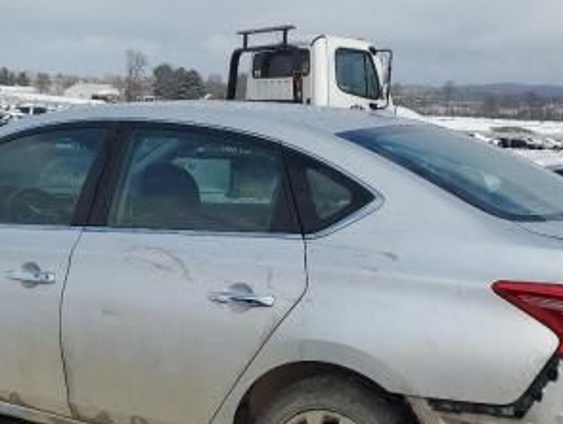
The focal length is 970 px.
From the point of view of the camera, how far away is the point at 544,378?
2895 mm

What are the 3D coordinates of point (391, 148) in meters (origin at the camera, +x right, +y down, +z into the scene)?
(0.41, -0.23, 3.64)

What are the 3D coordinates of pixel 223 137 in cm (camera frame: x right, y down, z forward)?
(-23, -28, 377)

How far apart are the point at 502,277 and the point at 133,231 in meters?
1.51

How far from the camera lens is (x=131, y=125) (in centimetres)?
405

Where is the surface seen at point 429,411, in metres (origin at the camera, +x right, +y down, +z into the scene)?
(0.48, 0.64, 3.07)

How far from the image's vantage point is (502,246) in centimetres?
308

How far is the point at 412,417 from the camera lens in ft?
10.4

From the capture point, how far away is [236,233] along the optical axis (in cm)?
357

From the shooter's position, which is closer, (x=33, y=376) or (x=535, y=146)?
(x=33, y=376)

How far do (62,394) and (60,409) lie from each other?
0.27 ft

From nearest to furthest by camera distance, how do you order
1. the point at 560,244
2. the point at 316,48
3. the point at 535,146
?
the point at 560,244, the point at 316,48, the point at 535,146

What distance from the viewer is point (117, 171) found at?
13.0ft

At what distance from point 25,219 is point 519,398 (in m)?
2.30

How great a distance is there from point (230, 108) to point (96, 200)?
666mm

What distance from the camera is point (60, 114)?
14.2 feet

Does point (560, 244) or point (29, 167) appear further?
point (29, 167)

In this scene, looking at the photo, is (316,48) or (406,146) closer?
(406,146)

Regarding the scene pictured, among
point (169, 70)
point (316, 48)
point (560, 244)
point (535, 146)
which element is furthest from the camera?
point (535, 146)

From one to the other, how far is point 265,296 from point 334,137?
26.0 inches

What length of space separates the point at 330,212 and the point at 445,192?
1.32 feet

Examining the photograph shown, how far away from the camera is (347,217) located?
11.1ft

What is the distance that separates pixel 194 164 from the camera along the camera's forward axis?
3.82 meters
